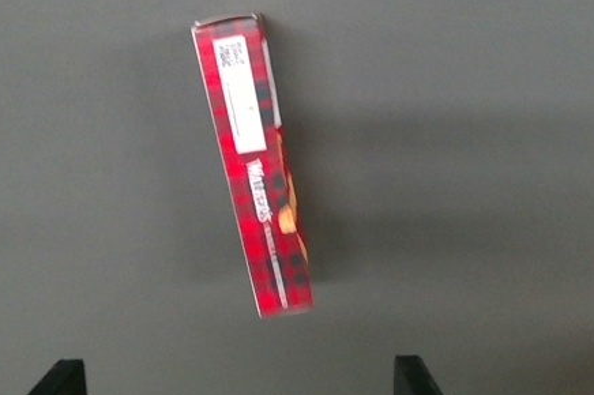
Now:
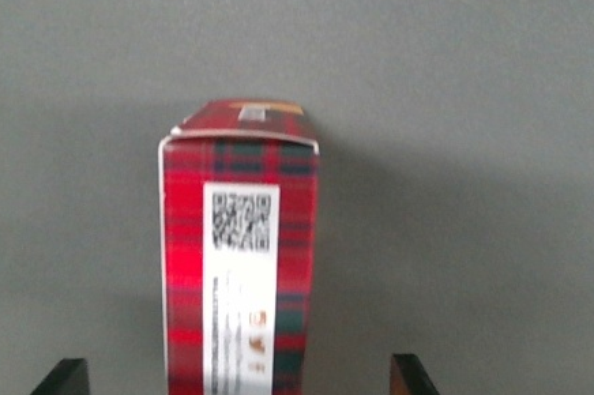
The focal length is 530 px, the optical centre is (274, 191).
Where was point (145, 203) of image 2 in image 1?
[187, 78]
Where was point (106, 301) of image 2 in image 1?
[179, 138]
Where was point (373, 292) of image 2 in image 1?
[318, 100]
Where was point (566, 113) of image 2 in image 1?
out of view
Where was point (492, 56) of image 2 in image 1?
out of view
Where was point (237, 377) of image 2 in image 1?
[243, 122]
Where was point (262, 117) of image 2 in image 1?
[231, 11]
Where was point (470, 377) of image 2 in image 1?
[383, 138]
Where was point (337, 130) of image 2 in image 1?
[276, 15]
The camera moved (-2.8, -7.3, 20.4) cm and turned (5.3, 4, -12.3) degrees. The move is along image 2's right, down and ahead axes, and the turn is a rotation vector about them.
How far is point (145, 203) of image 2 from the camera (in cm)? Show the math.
Match in image 1: (187, 78)
Lens distortion: small
With the camera's turn undone = (187, 78) rotated by (-5.3, -4, 12.3) degrees = (171, 107)
Parallax in y = 107 − 203 = -96 px
Pixels from centre = 107 − 191 = -84 px
Depth = (focal length × move down − pixels from centre × move ahead) ÷ parallax = (530 × (-7.3) − (-84) × 20.4) ÷ (-96) = (-3869 − (-1713.6)) ÷ (-96) = -2155.4 ÷ (-96) = 22.5 cm
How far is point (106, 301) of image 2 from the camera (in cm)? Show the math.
Match in image 1: (179, 138)
Lens distortion: small
With the camera's turn undone = (179, 138) rotated by (-5.3, -4, 12.3) degrees = (150, 163)
Parallax in y = 163 − 301 = -138 px
Pixels from centre = 163 − 191 = -28 px
Depth = (focal length × move down − pixels from centre × move ahead) ÷ parallax = (530 × (-7.3) − (-28) × 20.4) ÷ (-138) = (-3869 − (-571.2)) ÷ (-138) = -3297.8 ÷ (-138) = 23.9 cm
